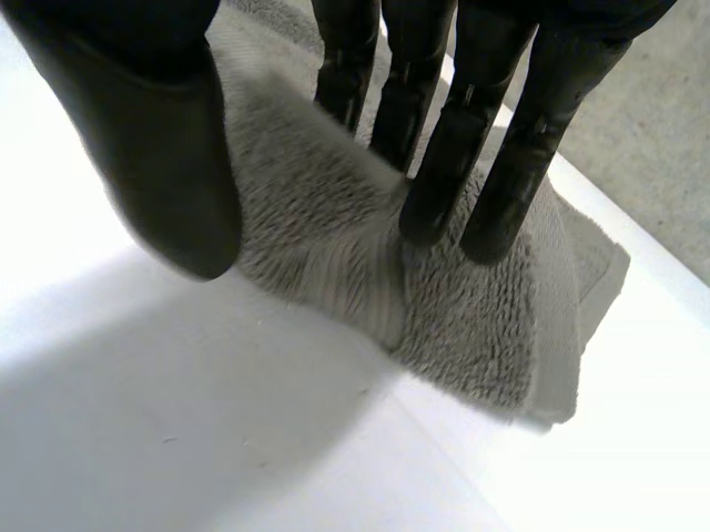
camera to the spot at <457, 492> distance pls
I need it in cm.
17.9
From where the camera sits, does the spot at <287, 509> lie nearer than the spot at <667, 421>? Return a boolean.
True
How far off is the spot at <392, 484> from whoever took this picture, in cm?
16.9
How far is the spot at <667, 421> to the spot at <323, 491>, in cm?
23.2
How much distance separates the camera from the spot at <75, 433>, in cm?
13.9
